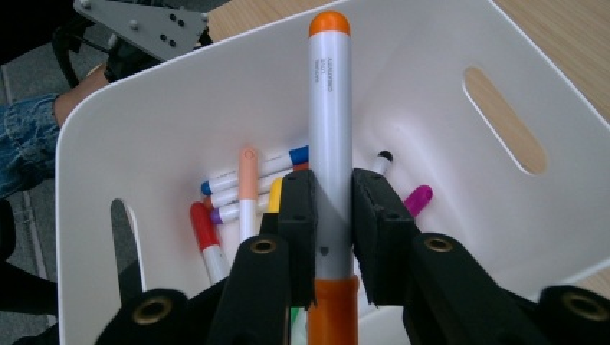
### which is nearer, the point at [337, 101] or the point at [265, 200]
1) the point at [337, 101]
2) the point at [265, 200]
1) the point at [337, 101]

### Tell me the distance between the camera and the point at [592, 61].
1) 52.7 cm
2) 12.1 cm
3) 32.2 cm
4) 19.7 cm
3) 32.2 cm

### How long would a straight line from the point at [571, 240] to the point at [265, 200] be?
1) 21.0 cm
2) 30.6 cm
1) 21.0 cm

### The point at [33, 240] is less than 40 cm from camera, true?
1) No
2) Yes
1) No

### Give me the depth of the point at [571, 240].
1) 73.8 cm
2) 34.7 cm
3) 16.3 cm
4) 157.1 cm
3) 16.3 cm

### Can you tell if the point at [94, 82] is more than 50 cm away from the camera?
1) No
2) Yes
1) No

